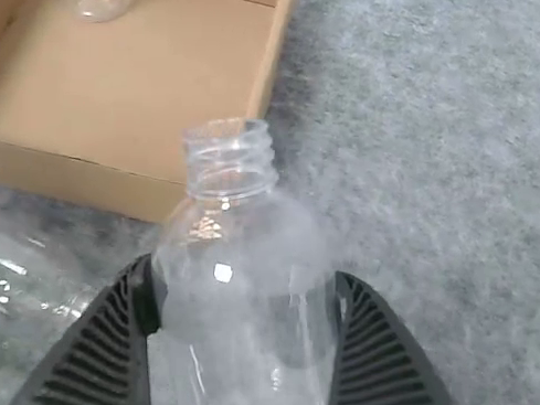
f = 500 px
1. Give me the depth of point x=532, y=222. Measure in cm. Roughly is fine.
about 26 cm
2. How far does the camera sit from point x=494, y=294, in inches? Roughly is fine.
about 9 in
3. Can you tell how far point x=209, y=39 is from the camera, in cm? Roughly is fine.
about 29 cm
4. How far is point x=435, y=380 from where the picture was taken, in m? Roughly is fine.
about 0.09 m
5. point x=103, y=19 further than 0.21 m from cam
yes
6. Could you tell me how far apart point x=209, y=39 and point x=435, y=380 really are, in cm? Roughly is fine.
about 25 cm
